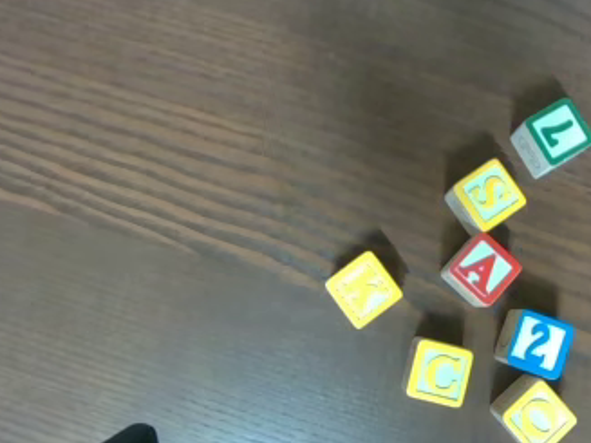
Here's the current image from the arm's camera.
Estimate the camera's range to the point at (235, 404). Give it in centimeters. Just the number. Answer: 32.9
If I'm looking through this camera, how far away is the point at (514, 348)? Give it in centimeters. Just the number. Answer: 29.0
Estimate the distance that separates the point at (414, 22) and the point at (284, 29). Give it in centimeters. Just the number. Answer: 7.8
